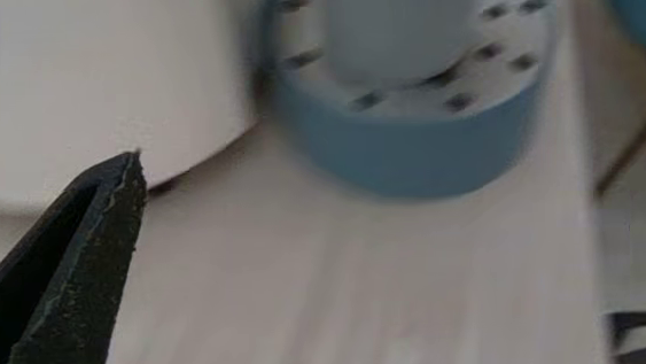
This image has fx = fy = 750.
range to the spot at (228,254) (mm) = 305
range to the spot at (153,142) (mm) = 289
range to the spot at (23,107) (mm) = 259
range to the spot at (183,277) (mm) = 300
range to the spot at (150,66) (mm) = 264
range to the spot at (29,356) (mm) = 84
